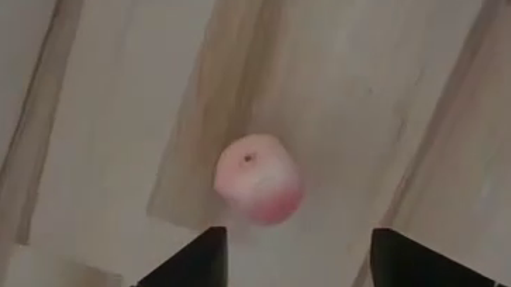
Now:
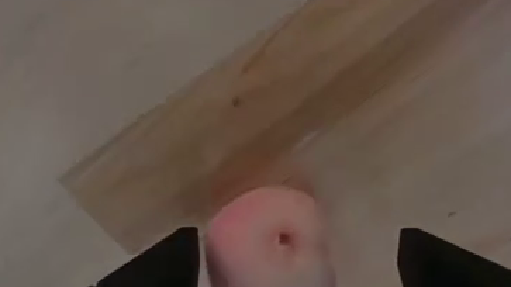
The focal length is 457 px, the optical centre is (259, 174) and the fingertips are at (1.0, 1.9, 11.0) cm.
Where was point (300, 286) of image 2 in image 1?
[276, 179]
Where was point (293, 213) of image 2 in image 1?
[252, 144]
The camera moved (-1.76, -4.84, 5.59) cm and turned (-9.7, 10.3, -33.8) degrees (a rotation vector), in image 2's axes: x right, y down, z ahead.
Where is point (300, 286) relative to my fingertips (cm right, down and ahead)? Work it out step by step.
In image 1: (276, 179)
Lens distortion: small
With the camera's turn undone = (276, 179) rotated by (9.7, -10.3, 33.8) degrees = (215, 90)
Shift in y = 90 − 286 = -196 px
Pixels from centre = 90 − 174 = -84 px
Depth = (focal length × move down − pixels from centre × move ahead) ÷ shift = (457 × (-4.84) − (-84) × 5.59) ÷ (-196) = (-2211.88 − (-469.56)) ÷ (-196) = -1742.32 ÷ (-196) = 8.9 cm
Right of the camera = (x − centre x) × depth ÷ focal length = (300 − 259) × 8.9 ÷ 457 = 0.8 cm
Down from the camera = (y − centre y) × depth ÷ focal length = (286 − 174) × 8.9 ÷ 457 = 2.2 cm
Offset = (right, down, depth) − fingertips = (0.8, 2.2, 8.9) − (1.0, 1.9, 11.0) = (-0.2, 0.3, -2.1) cm
Between the fingers? yes
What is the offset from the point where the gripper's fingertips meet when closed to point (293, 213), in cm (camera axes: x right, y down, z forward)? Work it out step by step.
In image 1: (252, 144)
Lens distortion: small
With the camera's turn undone = (252, 144) rotated by (9.7, -10.3, 33.8) degrees = (214, 45)
Shift in y = 45 − 213 = -168 px
Pixels from centre = 45 − 174 = -129 px
Depth = (focal length × move down − pixels from centre × move ahead) ÷ shift = (457 × (-4.84) − (-129) × 5.59) ÷ (-168) = (-2211.88 − (-721.11)) ÷ (-168) = -1490.77 ÷ (-168) = 8.9 cm
Right of the camera = (x − centre x) × depth ÷ focal length = (293 − 259) × 8.9 ÷ 457 = 0.7 cm
Down from the camera = (y − centre y) × depth ÷ focal length = (213 − 174) × 8.9 ÷ 457 = 0.8 cm
Offset = (right, down, depth) − fingertips = (0.7, 0.8, 8.9) − (1.0, 1.9, 11.0) = (-0.3, -1.1, -2.1) cm
Between the fingers? maybe
